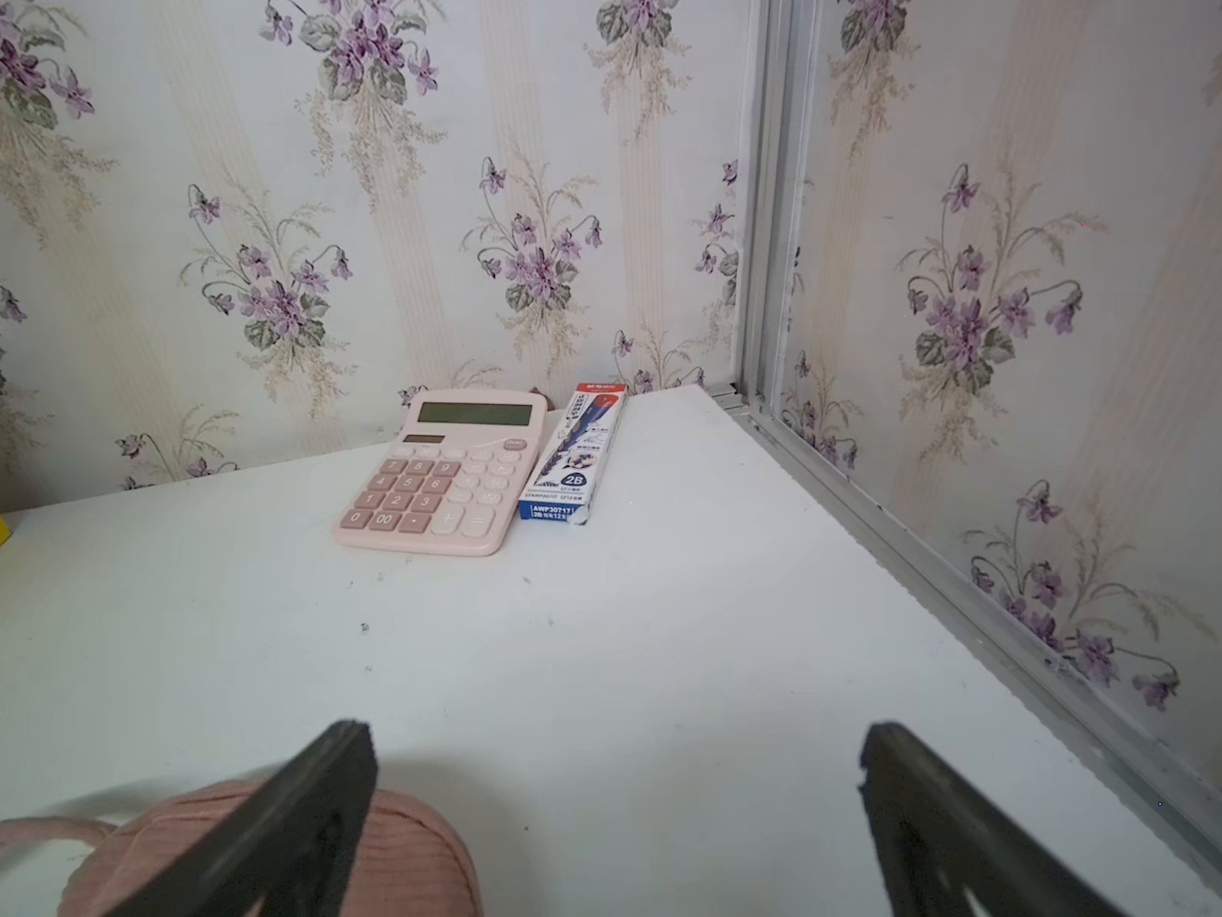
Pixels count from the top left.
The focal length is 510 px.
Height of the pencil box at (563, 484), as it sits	1.5 cm
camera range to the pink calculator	37.0 cm
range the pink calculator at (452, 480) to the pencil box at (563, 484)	8.1 cm
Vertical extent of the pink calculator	3.8 cm
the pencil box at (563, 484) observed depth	36.5 cm
